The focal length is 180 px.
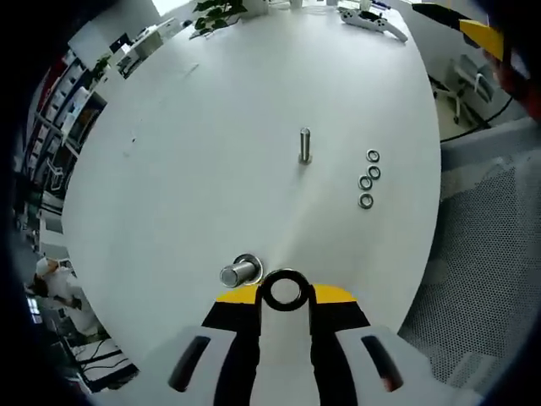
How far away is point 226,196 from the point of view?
0.22m

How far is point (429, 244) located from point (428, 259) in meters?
0.02

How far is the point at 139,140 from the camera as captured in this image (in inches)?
10.97

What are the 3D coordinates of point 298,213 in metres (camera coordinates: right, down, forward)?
(0.019, 0.008, 0.210)

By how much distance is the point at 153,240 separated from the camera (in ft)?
0.73

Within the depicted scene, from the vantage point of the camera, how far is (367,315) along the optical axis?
0.568ft

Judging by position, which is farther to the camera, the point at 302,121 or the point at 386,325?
the point at 302,121

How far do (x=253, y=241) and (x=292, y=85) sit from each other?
0.857 feet

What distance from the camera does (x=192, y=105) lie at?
0.908ft

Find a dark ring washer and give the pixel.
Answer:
(284, 290)

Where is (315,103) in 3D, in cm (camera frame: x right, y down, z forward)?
(5.2, -16.2, 24.5)

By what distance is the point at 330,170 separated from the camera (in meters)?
0.22

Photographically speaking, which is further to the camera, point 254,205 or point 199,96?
point 199,96

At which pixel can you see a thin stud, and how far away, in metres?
[305,145], 0.186 metres

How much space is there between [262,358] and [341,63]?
0.53 metres

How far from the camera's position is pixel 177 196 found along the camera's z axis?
233 millimetres

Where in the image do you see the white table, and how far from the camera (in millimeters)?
[169,169], 247 millimeters

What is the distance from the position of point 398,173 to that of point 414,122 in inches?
4.93

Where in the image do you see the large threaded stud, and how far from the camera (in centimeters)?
(239, 272), 14.2 centimeters

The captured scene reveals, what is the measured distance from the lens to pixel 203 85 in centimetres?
28.9

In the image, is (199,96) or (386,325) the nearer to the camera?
(386,325)
